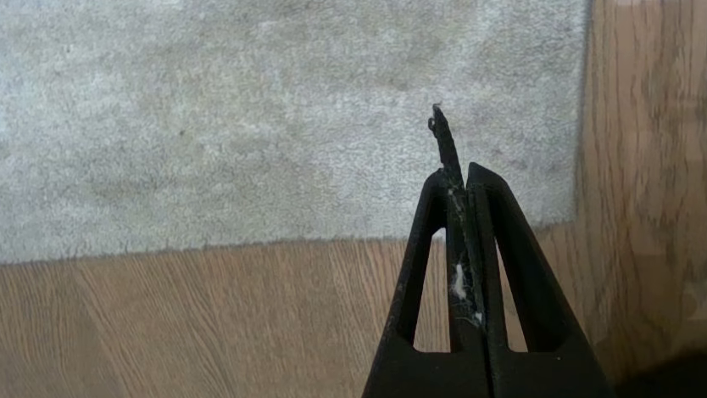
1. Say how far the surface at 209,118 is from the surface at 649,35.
It comes to 36.2 cm.
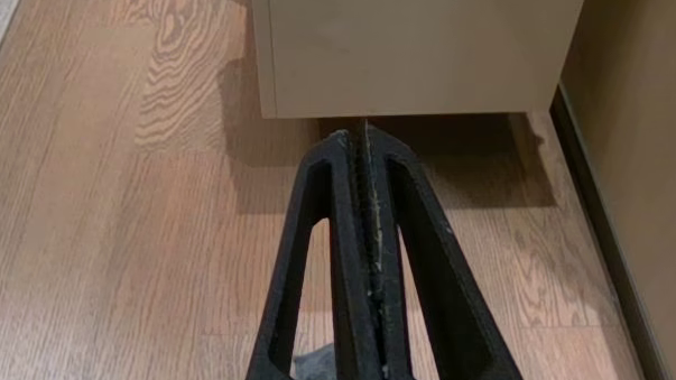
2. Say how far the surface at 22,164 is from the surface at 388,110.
It comes to 52.9 cm.
